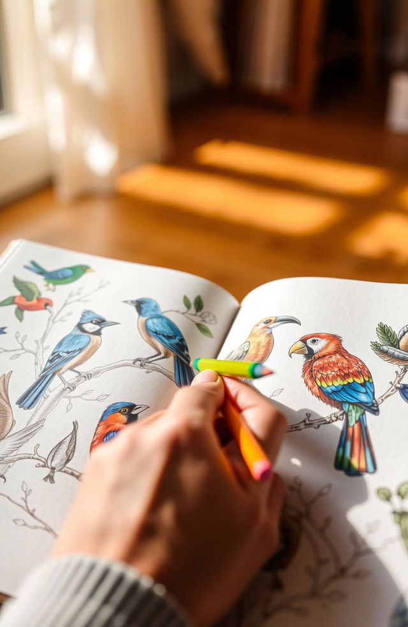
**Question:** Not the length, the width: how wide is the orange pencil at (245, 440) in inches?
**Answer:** 0.4 in

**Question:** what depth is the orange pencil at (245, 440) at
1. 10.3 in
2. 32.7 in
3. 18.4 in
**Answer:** 3. 18.4 in

